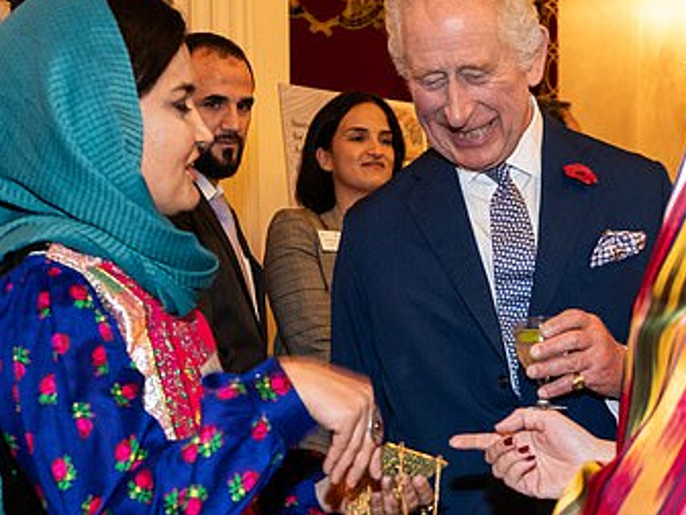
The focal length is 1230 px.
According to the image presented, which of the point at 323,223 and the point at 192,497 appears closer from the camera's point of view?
the point at 192,497

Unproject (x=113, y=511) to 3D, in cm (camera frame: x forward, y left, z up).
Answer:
(154, 28, -31)

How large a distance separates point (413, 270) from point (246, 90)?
188 cm

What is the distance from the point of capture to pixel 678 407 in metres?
1.14

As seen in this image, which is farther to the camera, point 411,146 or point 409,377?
point 411,146

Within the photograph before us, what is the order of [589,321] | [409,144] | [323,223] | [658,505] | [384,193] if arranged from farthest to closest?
[409,144] > [323,223] > [384,193] > [589,321] > [658,505]

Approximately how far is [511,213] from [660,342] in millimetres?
1240

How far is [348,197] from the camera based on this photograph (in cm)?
432

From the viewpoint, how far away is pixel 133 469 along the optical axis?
1.56 m

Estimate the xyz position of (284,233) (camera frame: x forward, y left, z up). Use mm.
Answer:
(4047, 187, 75)

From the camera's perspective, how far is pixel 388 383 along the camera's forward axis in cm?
237

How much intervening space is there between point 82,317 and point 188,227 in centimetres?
178

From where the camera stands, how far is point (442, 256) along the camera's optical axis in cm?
236

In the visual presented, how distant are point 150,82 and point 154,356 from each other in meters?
0.42

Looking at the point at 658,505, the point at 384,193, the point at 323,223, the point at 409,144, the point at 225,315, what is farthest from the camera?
the point at 409,144

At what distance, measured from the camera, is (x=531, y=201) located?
244 centimetres

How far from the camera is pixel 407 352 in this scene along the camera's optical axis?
2335 mm

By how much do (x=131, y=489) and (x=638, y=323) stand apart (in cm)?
68

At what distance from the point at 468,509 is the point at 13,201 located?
99 centimetres

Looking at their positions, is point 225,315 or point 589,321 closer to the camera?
point 589,321

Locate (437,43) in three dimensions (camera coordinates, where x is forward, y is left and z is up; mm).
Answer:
(2457, -189, 423)

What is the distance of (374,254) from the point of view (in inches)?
96.3

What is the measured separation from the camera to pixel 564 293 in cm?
228
